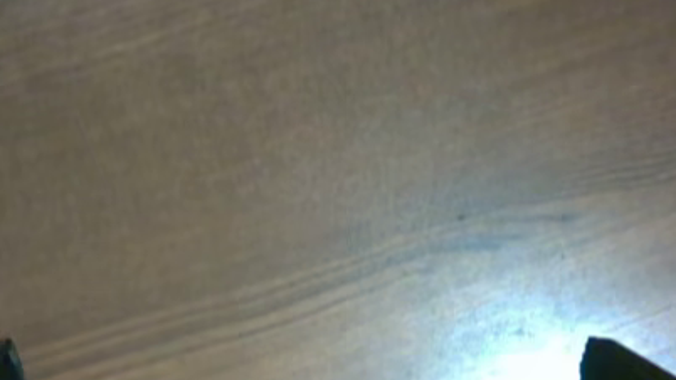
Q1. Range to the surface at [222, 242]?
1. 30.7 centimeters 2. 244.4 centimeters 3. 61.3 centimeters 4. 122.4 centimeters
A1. 1

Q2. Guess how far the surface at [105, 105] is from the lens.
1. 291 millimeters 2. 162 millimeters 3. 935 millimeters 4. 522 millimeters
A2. 1

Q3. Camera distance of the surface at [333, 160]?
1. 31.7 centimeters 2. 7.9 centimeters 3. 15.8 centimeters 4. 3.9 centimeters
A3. 1

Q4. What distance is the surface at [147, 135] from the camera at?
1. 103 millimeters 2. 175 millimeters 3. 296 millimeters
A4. 3

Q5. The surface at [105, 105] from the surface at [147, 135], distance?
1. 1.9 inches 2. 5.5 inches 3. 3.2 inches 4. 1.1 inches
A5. 4

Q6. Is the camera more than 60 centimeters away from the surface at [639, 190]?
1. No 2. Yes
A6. 1

